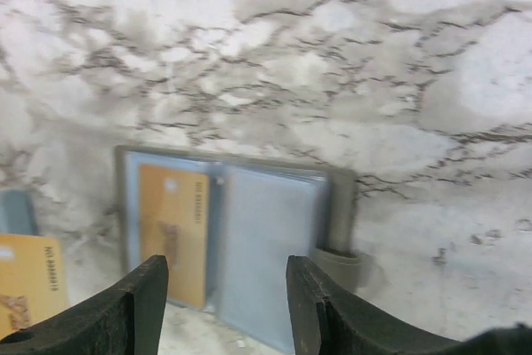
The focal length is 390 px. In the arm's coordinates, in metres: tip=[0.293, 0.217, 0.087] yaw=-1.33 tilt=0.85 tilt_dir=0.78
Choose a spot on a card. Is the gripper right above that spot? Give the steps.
Card: at (5, 266)
Going straight down, the gripper lands at: (291, 233)
Offset right in the image ~ -0.111 m
Offset up in the image ~ -0.011 m
Image right, in the arm's axes = (cos(yaw), sin(yaw)) = (cos(-1.33), sin(-1.33)) = (0.238, -0.971)
Image up, in the arm's axes = (-sin(yaw), cos(yaw)) = (0.971, 0.238)
Move = offset right * image right + offset up * image up = -0.111 * (0.238, -0.971) + (-0.011) * (0.971, 0.238) = (-0.037, 0.105) m
Goal = tip + move = (0.293, 0.217) + (-0.037, 0.105) = (0.256, 0.322) m
Length of the move = sqrt((-0.037)**2 + 0.105**2) = 0.111 m
Lined up (within 0.02 m)? 0.111 >= 0.02, so no
